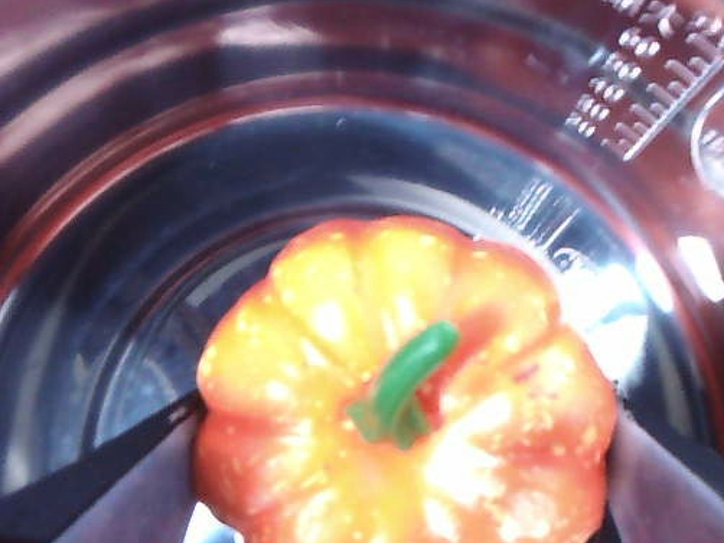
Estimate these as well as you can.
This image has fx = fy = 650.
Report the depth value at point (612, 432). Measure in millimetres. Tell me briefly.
Point (612, 432) appears at a camera distance of 117 mm.
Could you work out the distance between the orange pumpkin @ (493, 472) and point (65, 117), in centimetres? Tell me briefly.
The segment joining the orange pumpkin @ (493, 472) and point (65, 117) has a length of 11.6 cm.
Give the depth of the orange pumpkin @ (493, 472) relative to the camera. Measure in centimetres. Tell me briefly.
In this image, the depth of the orange pumpkin @ (493, 472) is roughly 11.1 cm.
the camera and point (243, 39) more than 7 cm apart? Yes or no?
Yes
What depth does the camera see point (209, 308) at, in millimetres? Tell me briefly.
Point (209, 308) lies at roughly 186 mm from the camera.
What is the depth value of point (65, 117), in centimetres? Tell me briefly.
Looking through the camera, point (65, 117) is about 14.6 cm away.
